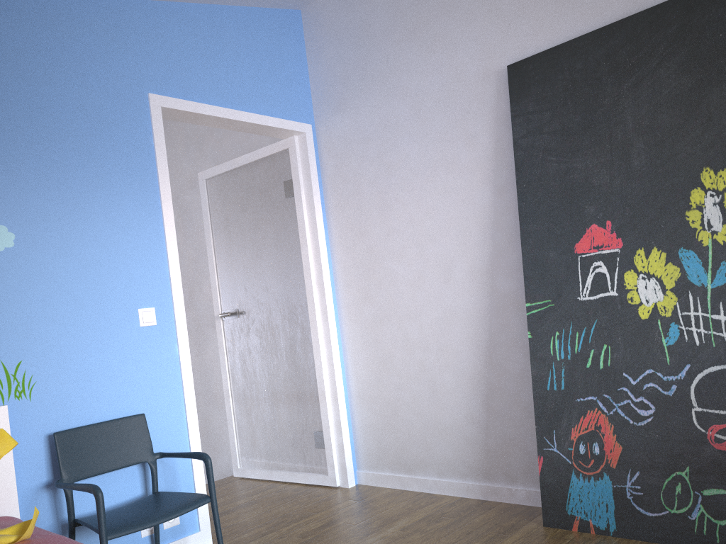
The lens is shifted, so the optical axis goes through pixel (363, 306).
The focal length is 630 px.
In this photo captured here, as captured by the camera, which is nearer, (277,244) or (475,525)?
(475,525)

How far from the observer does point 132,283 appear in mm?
2781

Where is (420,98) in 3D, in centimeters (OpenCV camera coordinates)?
(29, -106, 319)

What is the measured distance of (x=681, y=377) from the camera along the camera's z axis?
2291 millimetres

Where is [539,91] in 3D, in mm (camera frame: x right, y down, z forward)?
(763, -927, 2707)

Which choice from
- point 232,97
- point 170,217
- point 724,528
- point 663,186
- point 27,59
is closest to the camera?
point 724,528

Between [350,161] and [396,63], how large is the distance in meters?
0.58

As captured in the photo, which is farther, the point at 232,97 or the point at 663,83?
the point at 232,97

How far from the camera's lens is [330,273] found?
369 cm

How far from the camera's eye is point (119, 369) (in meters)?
2.70

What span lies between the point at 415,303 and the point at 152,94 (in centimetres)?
164

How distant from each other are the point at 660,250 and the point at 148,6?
99.7 inches

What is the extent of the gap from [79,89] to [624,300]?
7.95ft

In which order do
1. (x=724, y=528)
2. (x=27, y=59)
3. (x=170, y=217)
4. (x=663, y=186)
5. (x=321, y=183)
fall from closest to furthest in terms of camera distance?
(x=724, y=528), (x=663, y=186), (x=27, y=59), (x=170, y=217), (x=321, y=183)

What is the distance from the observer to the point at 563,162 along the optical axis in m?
2.62

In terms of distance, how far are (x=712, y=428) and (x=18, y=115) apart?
288 cm

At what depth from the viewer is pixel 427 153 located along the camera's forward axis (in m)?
3.19

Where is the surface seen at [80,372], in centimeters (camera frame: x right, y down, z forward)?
(-116, 27, 258)

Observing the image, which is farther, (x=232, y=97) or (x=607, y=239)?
(x=232, y=97)

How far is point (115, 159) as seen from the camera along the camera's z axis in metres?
2.78

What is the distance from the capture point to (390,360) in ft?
11.3

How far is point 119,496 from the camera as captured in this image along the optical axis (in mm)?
2642

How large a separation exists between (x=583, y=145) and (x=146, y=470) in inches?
90.9
